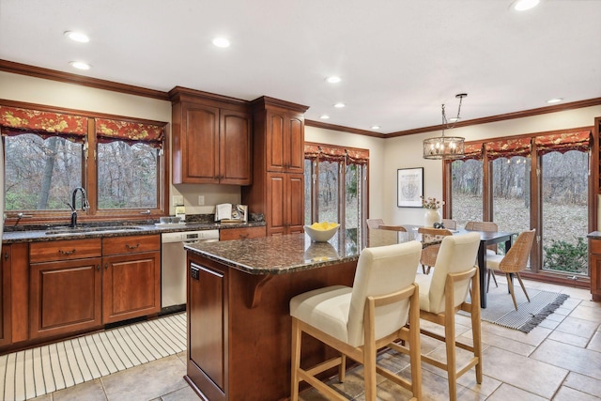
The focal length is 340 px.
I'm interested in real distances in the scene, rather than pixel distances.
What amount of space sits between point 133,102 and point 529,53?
3.97m

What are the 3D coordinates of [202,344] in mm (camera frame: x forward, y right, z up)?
(2070, -601, -880)

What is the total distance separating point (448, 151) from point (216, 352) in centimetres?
333

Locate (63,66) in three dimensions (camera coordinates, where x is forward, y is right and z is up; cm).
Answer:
(319, -223, 127)

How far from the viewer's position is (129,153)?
392 centimetres

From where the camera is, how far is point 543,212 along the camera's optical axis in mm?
4883

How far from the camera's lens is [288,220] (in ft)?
15.0

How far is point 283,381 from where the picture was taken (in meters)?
2.05

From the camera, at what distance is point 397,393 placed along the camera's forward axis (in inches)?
84.4

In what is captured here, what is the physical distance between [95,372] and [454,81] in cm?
417

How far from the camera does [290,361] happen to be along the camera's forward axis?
6.89ft

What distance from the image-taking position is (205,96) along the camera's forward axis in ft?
13.1

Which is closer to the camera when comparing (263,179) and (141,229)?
(141,229)

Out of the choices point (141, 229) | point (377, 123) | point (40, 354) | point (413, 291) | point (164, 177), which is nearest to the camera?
point (413, 291)

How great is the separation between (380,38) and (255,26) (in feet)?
3.22

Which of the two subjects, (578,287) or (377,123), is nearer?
(578,287)

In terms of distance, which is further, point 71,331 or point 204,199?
point 204,199

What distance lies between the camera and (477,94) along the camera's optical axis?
4.05m

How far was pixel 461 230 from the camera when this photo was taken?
14.5ft

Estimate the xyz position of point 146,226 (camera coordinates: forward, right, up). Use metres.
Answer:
(3.75, -1.70, -0.29)

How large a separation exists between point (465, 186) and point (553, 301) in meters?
2.26

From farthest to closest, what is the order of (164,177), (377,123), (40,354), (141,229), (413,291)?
(377,123)
(164,177)
(141,229)
(40,354)
(413,291)

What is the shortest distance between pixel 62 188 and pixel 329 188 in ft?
12.6
